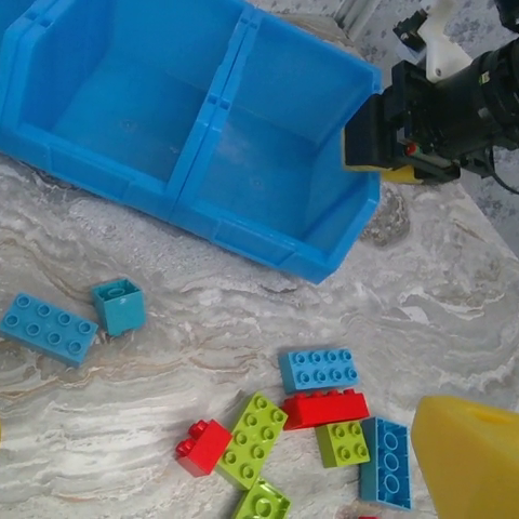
Counting the green brick near (256,429) and the light blue brick near (55,332), how many lie further right in the image than the light blue brick near (55,332): none or one?
One.
A scanner reads this picture one horizontal line at a time, beginning with the top line. Which of the light blue brick near (55,332) or the green brick near (256,429) does it reach first?
The light blue brick.
Starting at the green brick near (256,429) in the picture, which horizontal direction leads away from the light blue brick near (55,332), right or left?
Right.
